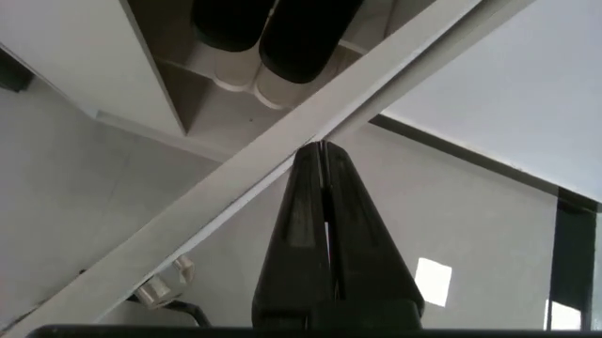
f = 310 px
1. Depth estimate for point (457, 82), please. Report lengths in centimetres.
approx. 67.9cm
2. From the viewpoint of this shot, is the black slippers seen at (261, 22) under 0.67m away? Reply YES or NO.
YES
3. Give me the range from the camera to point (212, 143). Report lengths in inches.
approx. 32.6in
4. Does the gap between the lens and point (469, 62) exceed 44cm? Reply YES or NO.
YES
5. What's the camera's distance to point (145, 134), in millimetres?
approx. 930mm
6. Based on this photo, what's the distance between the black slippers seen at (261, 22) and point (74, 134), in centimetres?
approx. 82.0cm
